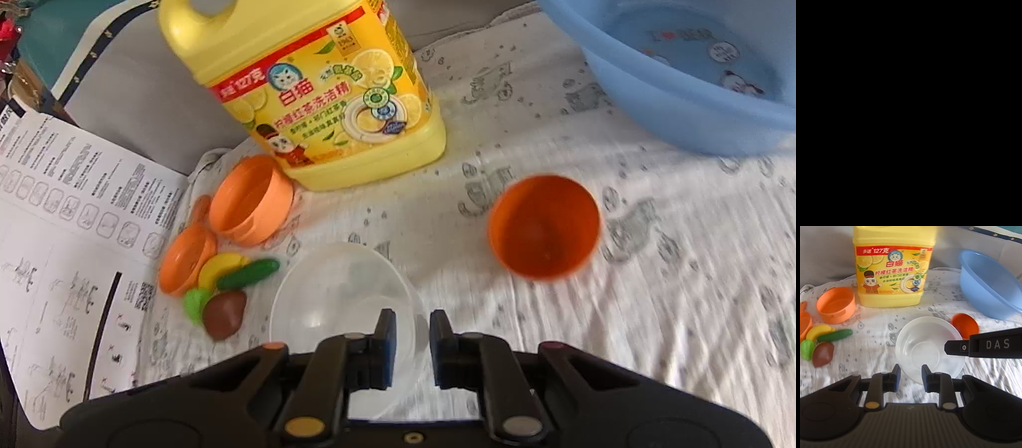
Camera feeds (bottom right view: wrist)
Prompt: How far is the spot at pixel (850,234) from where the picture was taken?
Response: It's about 24.5 centimeters away.

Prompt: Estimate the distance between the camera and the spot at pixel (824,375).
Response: Depth: 18.6 centimeters.

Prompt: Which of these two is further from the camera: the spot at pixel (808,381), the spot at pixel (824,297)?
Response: The spot at pixel (824,297) is further away.

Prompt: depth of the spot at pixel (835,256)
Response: The depth is 28.5 centimeters.

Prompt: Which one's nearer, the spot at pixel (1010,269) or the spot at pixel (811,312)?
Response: The spot at pixel (811,312) is the nearer one.

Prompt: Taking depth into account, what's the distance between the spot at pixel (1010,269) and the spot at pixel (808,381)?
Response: My estimate is 71.8 centimeters.

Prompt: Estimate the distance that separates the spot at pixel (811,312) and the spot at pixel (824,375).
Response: Estimated: 17.4 centimeters.

